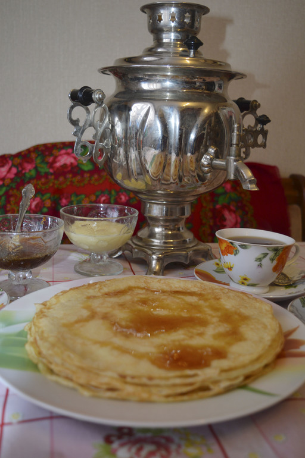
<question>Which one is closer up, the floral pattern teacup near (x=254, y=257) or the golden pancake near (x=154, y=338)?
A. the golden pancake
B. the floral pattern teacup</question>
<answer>A.</answer>
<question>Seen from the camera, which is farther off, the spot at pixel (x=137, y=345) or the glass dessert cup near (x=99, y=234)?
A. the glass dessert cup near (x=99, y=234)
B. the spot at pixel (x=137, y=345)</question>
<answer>A.</answer>
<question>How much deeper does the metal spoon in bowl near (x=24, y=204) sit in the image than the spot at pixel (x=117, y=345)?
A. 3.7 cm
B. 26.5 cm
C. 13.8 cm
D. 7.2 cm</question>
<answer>B.</answer>
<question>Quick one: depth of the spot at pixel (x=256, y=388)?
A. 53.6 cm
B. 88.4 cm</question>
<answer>A.</answer>
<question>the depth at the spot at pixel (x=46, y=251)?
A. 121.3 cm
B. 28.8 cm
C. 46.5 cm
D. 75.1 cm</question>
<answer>D.</answer>
